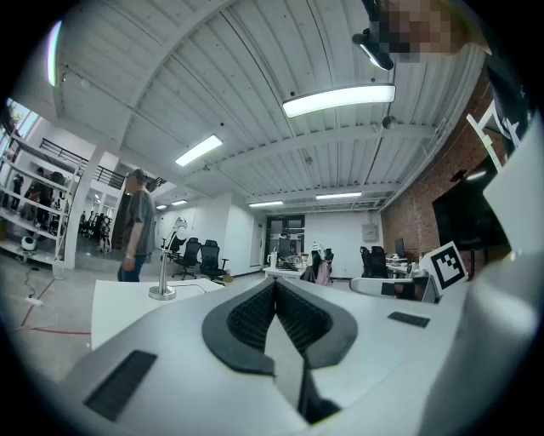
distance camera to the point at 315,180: 331.5 centimeters
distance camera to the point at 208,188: 398.2 centimeters
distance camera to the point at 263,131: 190.3 centimeters
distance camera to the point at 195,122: 163.1 centimeters
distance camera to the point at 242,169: 298.1 centimeters
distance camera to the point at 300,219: 530.4 centimeters
